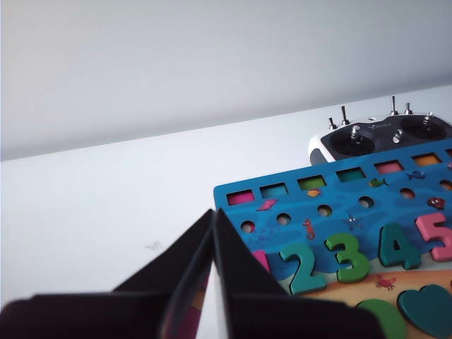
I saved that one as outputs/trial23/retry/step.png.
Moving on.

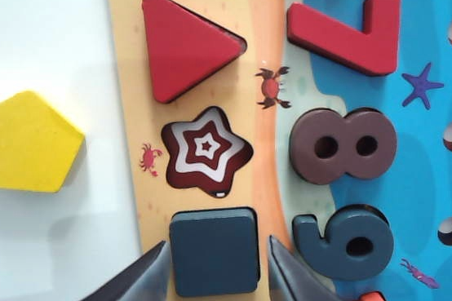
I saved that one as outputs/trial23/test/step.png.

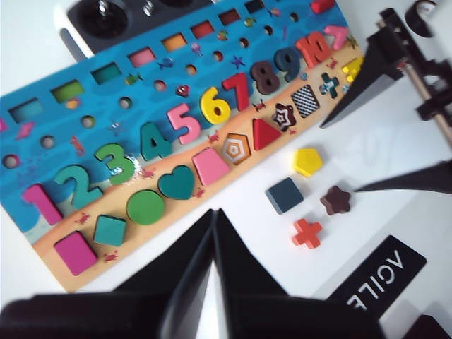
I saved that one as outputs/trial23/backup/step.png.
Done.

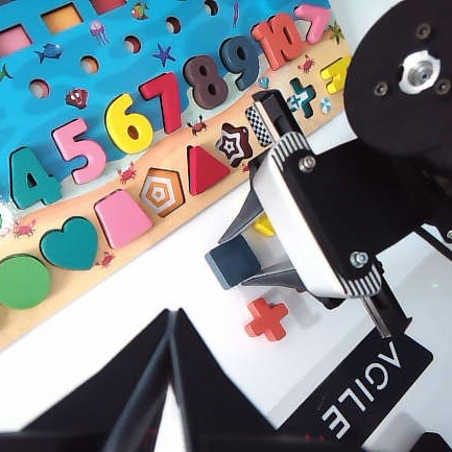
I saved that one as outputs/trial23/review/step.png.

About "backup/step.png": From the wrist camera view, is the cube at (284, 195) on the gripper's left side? no
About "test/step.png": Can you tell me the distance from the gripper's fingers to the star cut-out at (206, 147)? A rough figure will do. 4 cm
